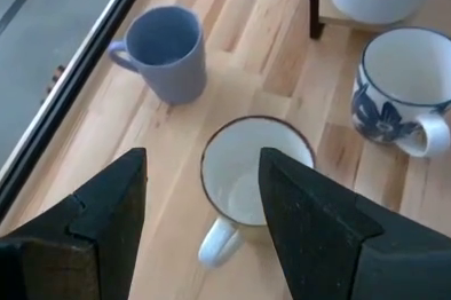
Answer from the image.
Question: Does a 5.3 centimeters opening suffice to grasp the blue-grey mug at (x=163, y=44) across its width?
Answer: No.

Question: Between the blue-grey mug at (x=163, y=44) and the white mug at (x=252, y=133), how far is it? In centimetres, please. Leave out the unit.
Answer: 18.9

Question: Camera distance of the blue-grey mug at (x=163, y=44)? In centimetres, please. Leave out the unit.
Answer: 46.0

